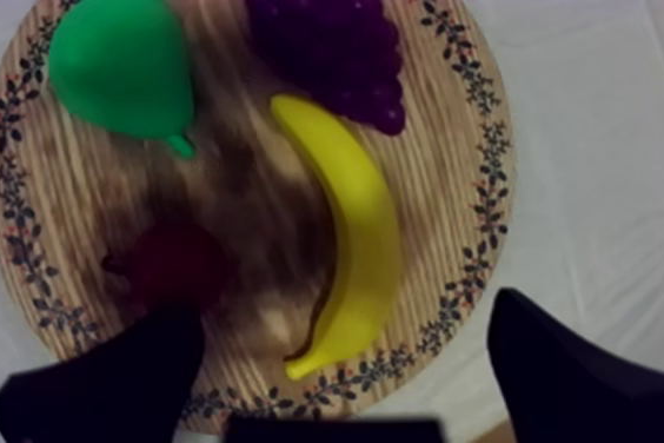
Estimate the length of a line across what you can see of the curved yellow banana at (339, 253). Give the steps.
Actual span ~ 12.2 cm
Endpoints: (332, 116), (346, 358)
Span in the image = sqrt((346 - 332)**2 + (358 - 116)**2) = 242 px
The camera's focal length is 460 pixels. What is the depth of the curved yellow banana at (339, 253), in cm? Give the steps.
Distance from the camera = focal length * actual span / span in the image = 460 * 12.2 / 242 = 23.2 cm
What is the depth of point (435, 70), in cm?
25.0
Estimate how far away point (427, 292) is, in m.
0.260
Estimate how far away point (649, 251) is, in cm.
34.2
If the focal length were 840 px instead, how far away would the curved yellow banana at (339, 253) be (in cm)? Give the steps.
Distance from the camera = focal length * actual span / span in the image = 840 * 12.2 / 242 = 42.3 cm
